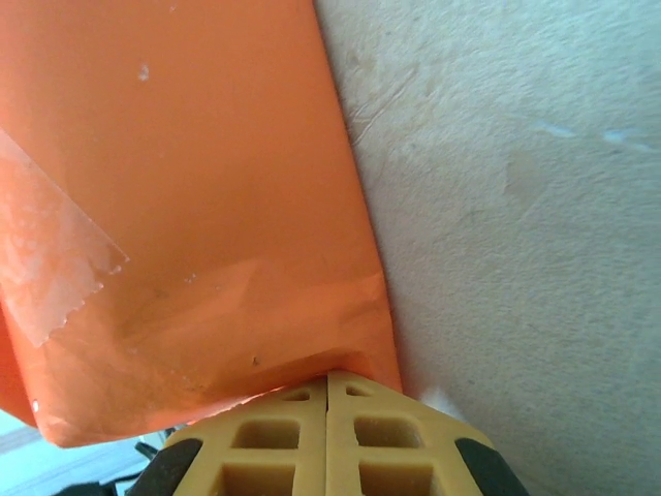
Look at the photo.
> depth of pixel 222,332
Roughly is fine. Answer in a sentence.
Measured from the camera, pixel 222,332 is 72 mm away.
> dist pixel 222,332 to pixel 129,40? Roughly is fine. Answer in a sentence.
The distance from pixel 222,332 to pixel 129,40 is 54 mm.
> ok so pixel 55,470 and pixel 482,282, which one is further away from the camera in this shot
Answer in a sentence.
Of pixel 55,470 and pixel 482,282, the one sitting further away is pixel 55,470.
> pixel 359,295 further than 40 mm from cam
Yes
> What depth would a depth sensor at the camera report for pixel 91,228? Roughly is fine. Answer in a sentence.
Pixel 91,228 is at a depth of 66 mm.
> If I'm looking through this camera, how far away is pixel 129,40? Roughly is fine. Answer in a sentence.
In this image, the depth of pixel 129,40 is roughly 72 mm.
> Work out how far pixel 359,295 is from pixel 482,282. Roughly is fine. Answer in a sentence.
The straight-line distance between pixel 359,295 and pixel 482,282 is 26 mm.
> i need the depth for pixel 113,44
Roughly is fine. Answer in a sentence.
Seen from the camera, pixel 113,44 lies at a depth of 71 mm.
